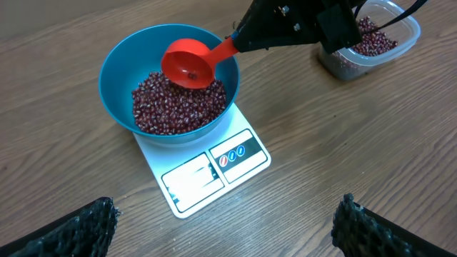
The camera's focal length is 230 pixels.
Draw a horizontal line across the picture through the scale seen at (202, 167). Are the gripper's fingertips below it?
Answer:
Yes.
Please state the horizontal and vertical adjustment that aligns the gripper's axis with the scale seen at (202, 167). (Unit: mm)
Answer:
To line the gripper up with the scale seen at (202, 167) in its own frame, it should move 36mm left and 114mm down.
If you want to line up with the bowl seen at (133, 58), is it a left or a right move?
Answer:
To bring the tool in line with the bowl seen at (133, 58), nudge it left.
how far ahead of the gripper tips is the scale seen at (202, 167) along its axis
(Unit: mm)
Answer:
Ignoring sideways offset, the scale is ahead of the fingertips along the tool axis by 190mm.
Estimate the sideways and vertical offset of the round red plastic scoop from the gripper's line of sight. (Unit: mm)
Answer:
Pointing the fingers straight at the round red plastic scoop calls for a shift of 46mm left and 25mm up.
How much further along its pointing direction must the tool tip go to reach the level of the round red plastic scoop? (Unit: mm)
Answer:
The remaining forward travel before the fingers are even with the round red plastic scoop is 204mm.
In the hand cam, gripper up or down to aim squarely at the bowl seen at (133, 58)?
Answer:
As shown by the wrist cam, the gripper reaches the bowl seen at (133, 58) in aim by moving up.
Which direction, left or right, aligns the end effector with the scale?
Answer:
To bring the tool in line with the scale, nudge it left.
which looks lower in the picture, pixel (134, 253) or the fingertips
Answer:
In the picture, pixel (134, 253) appears lower than the fingertips.
